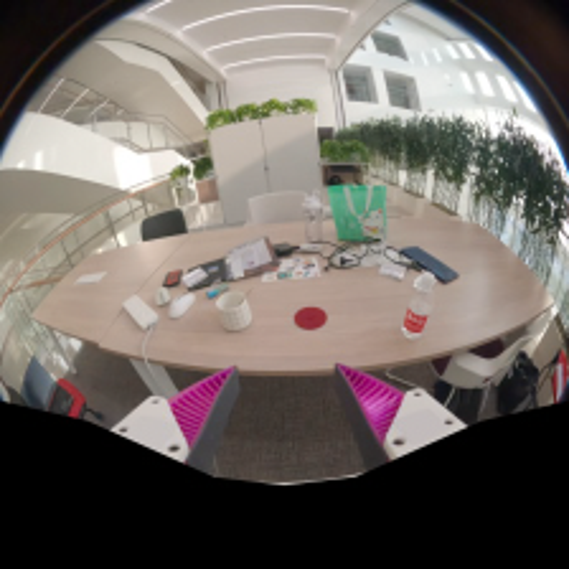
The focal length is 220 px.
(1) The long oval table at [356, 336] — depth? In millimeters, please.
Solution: Around 527 mm
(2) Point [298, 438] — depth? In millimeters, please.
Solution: Around 916 mm
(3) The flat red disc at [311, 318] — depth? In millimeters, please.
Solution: Around 600 mm
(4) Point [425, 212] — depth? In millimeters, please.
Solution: Around 2779 mm
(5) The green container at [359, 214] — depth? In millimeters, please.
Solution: Around 890 mm
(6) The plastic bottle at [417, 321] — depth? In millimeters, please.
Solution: Around 455 mm
